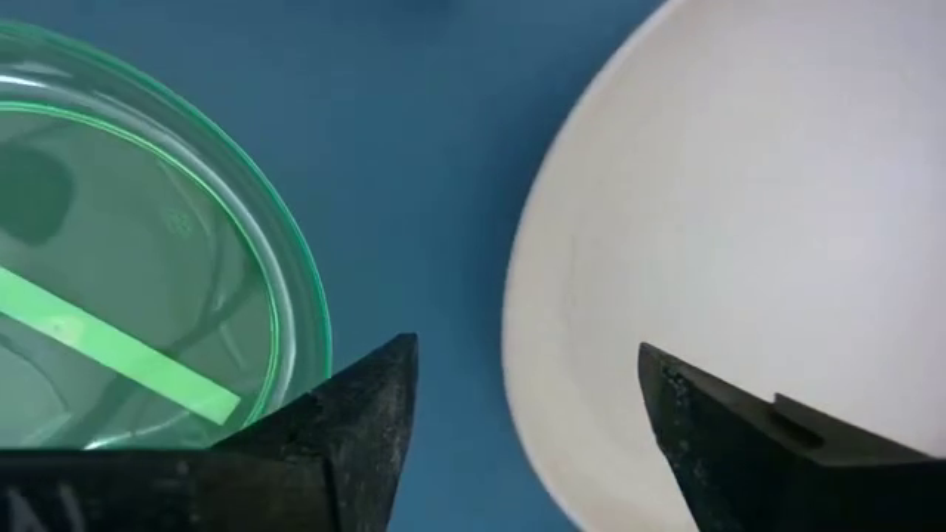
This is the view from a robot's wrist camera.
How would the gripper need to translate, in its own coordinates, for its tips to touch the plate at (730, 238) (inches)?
2.8 right, 0.4 up and 2.0 forward

